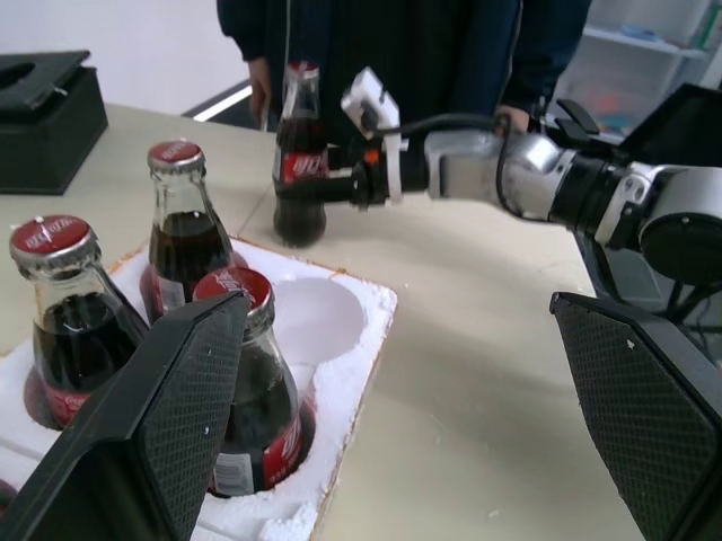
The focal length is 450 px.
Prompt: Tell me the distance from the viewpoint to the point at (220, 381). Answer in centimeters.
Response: 8.3 centimeters

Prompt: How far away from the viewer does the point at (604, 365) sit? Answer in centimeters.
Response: 8.1 centimeters

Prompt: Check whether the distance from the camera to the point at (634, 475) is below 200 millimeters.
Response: yes

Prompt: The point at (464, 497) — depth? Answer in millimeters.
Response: 291 millimeters

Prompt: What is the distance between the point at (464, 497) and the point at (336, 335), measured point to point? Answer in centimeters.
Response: 14.1 centimeters

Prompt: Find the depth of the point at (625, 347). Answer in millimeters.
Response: 75 millimeters

